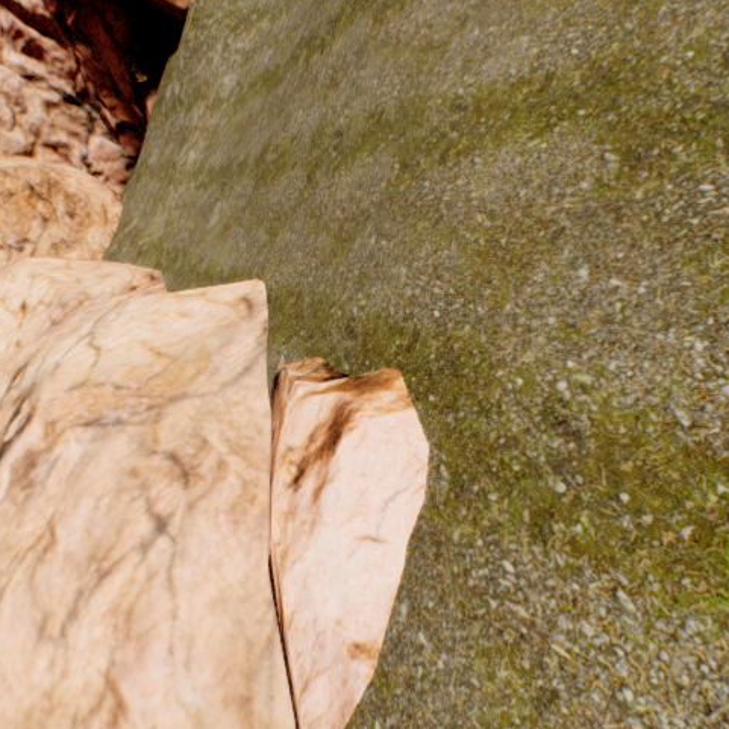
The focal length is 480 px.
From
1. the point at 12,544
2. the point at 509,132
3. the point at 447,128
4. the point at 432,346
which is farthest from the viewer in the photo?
the point at 12,544

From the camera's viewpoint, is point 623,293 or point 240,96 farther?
point 240,96

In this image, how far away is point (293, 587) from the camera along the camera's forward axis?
4544 millimetres

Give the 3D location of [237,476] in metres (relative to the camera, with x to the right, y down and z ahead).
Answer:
(-1.70, 1.48, 6.37)

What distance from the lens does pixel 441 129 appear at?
621cm

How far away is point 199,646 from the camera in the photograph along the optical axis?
5048 mm

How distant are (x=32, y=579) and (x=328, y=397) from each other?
470 cm

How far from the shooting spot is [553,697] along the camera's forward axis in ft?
10.3

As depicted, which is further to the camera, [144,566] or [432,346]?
[144,566]

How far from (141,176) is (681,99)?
23.7 m

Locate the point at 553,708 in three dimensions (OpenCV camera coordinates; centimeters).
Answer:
(114, 208, 311)

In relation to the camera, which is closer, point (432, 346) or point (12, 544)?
point (432, 346)

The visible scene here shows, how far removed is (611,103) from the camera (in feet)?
14.9

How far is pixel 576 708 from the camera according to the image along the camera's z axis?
3.05m

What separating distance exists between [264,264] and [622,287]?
689cm

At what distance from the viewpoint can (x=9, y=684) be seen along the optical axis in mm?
5465

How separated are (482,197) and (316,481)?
3.43 meters

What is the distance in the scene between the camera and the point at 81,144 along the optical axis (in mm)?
46991

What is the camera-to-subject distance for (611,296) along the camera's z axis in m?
3.86

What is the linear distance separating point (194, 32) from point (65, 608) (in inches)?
918

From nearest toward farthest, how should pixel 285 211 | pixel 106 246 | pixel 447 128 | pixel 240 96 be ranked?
pixel 447 128 → pixel 285 211 → pixel 240 96 → pixel 106 246

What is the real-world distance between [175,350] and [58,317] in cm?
709

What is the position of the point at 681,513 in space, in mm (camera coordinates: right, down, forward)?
(1907, 894, 3120)
